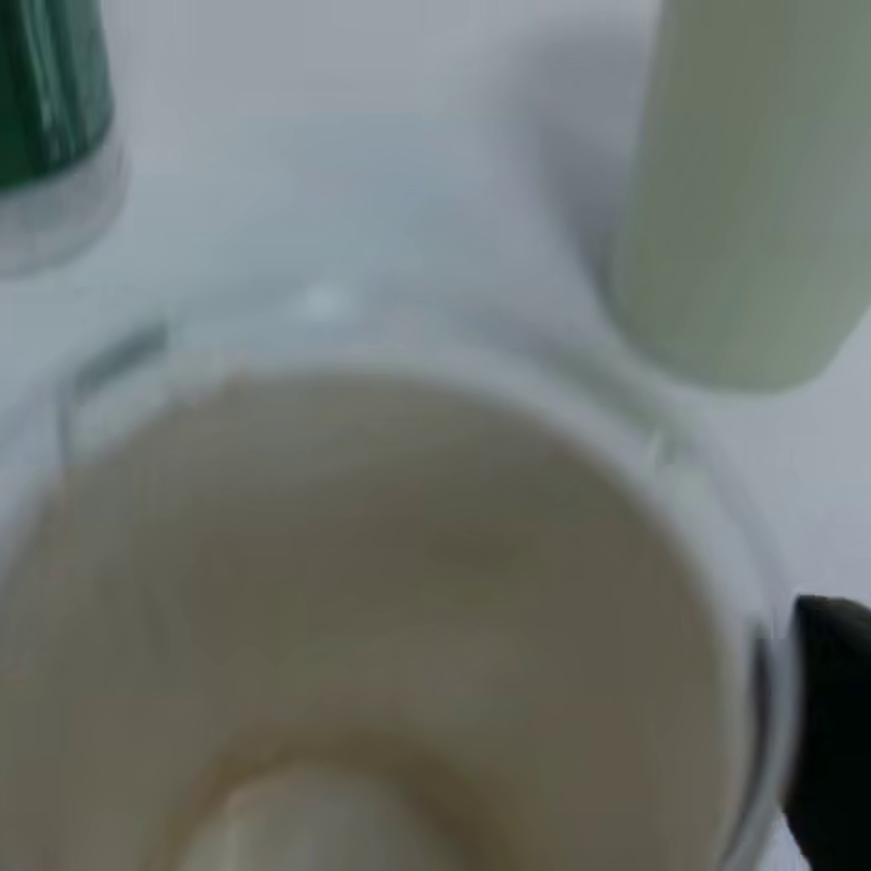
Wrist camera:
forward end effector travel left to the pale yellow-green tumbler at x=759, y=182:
10.3 centimeters
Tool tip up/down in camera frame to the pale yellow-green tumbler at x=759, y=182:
up
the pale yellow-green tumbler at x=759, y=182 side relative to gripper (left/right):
right
